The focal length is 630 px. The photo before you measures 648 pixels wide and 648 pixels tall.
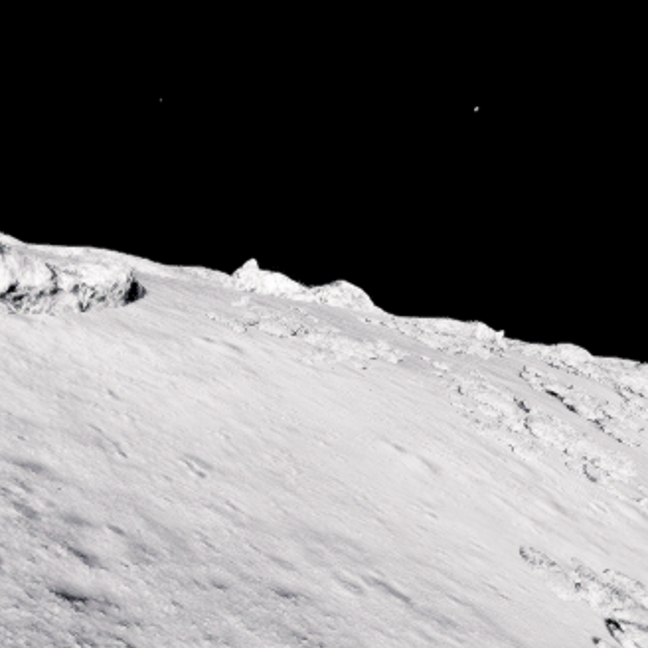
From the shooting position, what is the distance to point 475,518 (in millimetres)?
18622

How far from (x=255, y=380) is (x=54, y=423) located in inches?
378

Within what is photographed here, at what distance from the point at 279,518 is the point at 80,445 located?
482cm

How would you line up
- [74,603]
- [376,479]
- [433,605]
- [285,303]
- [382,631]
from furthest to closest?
[285,303] > [376,479] > [433,605] > [382,631] > [74,603]

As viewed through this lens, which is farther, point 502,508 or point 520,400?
point 520,400

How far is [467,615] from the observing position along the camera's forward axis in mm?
13233

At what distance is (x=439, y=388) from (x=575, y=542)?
1044 cm

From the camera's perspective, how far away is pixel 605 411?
126 feet

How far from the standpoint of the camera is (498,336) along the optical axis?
5997 centimetres

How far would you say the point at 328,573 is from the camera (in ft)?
41.0

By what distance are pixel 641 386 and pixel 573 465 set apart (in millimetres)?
41282

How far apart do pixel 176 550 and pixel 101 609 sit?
2.54m

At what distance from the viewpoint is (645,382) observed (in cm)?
6424

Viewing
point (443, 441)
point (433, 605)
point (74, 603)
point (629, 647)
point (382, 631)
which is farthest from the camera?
point (443, 441)

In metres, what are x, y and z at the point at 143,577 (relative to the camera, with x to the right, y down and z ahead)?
(-2.92, 4.13, 9.51)

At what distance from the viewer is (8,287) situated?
2020 centimetres

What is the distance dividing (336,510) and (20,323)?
1259 cm

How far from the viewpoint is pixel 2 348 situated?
1768cm

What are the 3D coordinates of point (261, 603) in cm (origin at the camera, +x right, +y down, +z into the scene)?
(-108, 482, 1034)

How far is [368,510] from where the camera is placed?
16356 mm

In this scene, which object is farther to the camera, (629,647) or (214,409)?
(214,409)

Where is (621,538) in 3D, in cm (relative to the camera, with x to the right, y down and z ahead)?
(950, 716, 2179)

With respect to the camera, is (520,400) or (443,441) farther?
(520,400)
